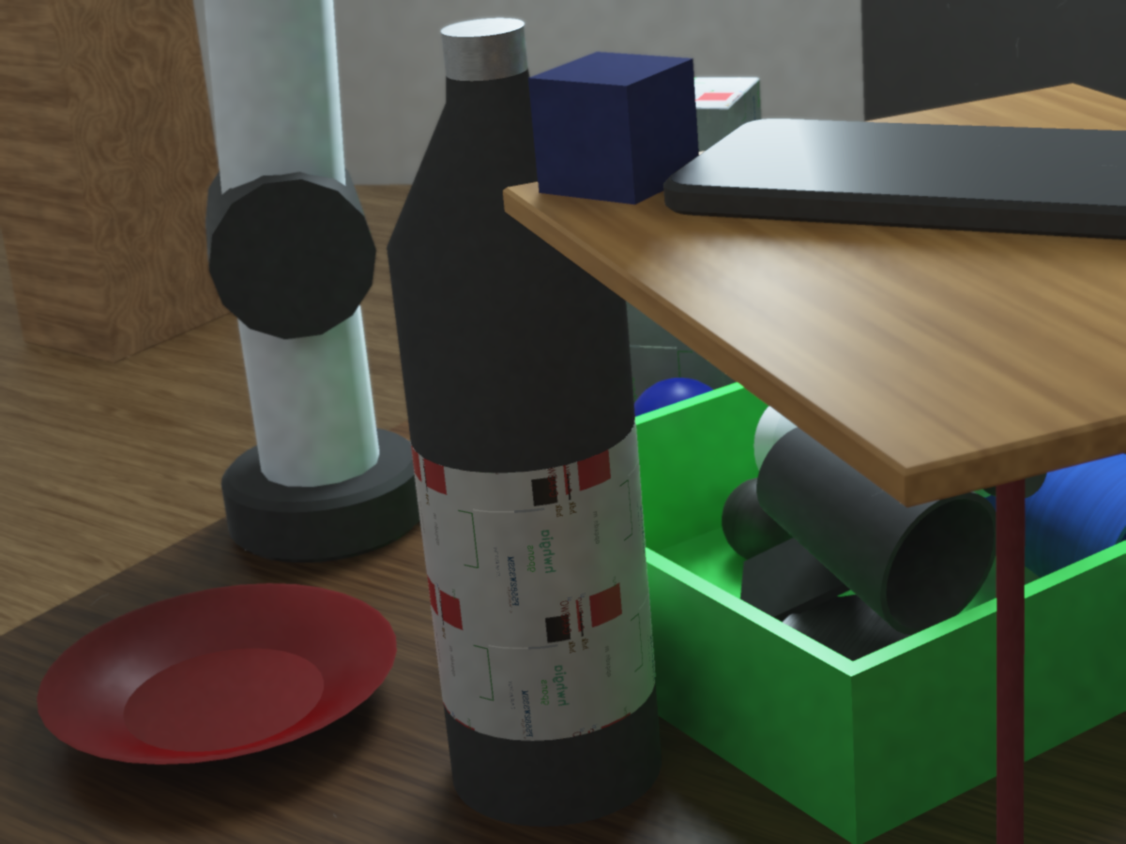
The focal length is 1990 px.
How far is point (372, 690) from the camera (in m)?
0.865
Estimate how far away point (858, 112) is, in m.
3.827
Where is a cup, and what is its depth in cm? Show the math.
Location: (874, 533)
Edge pixels: (757, 496), (985, 580)
Span in pixels = √((985 − 757)² + (580 − 496)²) = 243 px
Physical span ≈ 10.3 cm
Depth = focal length × physical span ÷ span in pixels = 1990 × 10.3 ÷ 243 = 84.3 cm
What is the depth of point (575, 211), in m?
0.530
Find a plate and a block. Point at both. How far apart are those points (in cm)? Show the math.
Plate: at (217, 673), depth ≈ 92.5 cm
Block: at (614, 125), depth ≈ 52.5 cm
Difference across the image ≈ 26.2 cm
Depth difference = 92.5 − 52.5 = 40.0 cm
Distance = √(difference across the image² + depth difference²) = √(26.2² + 40.0²) = 47.8 cm
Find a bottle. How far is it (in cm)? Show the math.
Location: (522, 469)
Edge pixels: (475, 20), (574, 823)
Span in pixels = √((574 − 475)² + (823 − 20)²) = 809 px
Physical span ≈ 31.6 cm
Depth = focal length × physical span ÷ span in pixels = 1990 × 31.6 ÷ 809 = 77.7 cm
